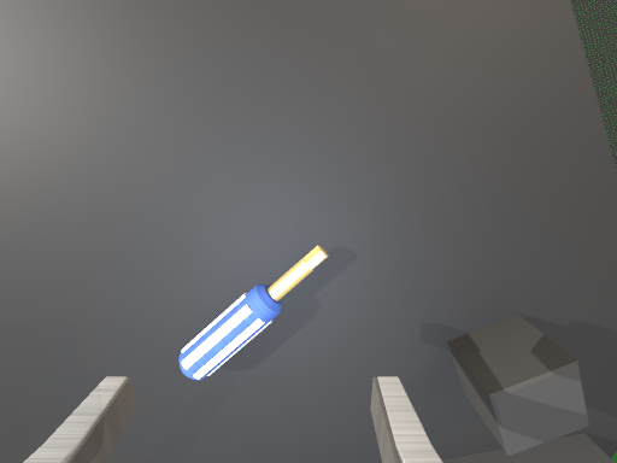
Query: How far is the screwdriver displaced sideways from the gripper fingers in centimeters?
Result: left by 1.7 cm
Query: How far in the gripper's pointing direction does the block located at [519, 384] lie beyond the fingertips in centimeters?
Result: ~5.0 cm
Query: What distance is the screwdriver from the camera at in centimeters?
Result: ~15.5 cm
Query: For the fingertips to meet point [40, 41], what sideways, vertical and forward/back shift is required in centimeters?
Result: left by 9.4 cm, then up by 9.9 cm, then forward by 8.1 cm
